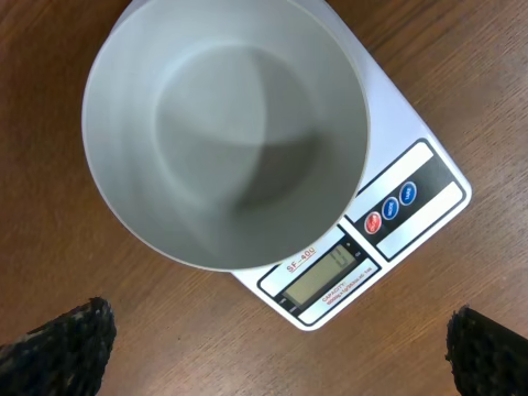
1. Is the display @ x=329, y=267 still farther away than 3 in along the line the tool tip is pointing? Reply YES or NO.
YES
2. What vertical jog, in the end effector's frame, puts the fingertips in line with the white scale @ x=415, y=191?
Move 2.4 cm down.
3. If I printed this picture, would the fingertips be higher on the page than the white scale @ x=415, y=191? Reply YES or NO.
NO.
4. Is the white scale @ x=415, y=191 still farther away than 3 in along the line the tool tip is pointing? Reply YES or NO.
YES
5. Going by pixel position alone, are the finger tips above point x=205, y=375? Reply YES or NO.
YES.
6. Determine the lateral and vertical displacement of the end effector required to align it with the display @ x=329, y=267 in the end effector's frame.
Move the gripper 2.8 cm to the right and 7.5 cm down.
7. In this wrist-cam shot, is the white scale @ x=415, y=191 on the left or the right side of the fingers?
Right, as far as I can tell.
